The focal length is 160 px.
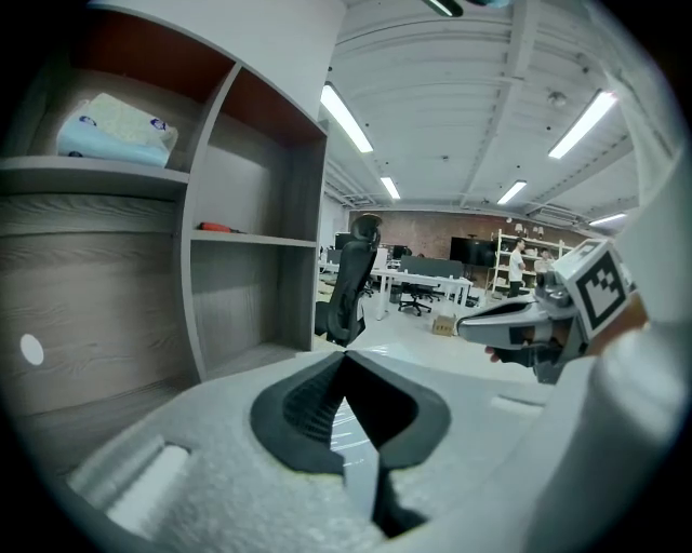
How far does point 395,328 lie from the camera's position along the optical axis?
7.130 ft

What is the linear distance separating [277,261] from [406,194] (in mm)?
4625

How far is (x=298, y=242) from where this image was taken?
30.7 centimetres

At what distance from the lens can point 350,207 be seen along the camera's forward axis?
4686mm

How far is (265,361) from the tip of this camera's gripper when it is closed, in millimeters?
332

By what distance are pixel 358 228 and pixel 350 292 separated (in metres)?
0.43

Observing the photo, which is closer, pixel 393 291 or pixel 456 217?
pixel 393 291

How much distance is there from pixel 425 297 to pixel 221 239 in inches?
167.57

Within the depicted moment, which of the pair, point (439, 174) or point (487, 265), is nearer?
point (439, 174)

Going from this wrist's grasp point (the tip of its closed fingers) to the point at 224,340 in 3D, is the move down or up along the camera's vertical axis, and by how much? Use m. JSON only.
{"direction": "down", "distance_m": 0.101}

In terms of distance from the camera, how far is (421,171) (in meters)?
2.94

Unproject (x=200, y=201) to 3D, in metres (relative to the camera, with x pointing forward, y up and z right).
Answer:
(0.228, 0.133, -0.269)

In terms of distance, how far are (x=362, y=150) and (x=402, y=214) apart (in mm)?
2863

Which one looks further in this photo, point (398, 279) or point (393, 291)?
point (393, 291)

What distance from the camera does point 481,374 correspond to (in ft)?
3.86

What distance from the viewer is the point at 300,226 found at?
374 mm

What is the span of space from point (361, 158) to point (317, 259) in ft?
9.72

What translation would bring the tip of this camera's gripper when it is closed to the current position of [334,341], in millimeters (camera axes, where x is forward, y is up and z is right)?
(903, -398, -82)

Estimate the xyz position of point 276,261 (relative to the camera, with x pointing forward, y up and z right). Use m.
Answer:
(0.414, 0.029, -0.186)

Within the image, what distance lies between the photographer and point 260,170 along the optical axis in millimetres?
322

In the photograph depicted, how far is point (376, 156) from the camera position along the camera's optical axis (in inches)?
104.37

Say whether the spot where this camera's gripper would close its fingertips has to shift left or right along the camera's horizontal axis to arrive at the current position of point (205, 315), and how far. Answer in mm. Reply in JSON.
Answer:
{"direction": "left", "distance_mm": 293}

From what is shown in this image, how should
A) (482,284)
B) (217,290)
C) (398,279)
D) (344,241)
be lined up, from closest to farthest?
(217,290) → (398,279) → (344,241) → (482,284)

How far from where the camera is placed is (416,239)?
14.365 feet

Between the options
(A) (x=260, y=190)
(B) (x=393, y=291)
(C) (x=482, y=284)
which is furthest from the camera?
(C) (x=482, y=284)

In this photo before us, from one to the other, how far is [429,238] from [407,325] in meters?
3.03

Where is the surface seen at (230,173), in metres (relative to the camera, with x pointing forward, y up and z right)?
(0.265, 0.207, -0.238)
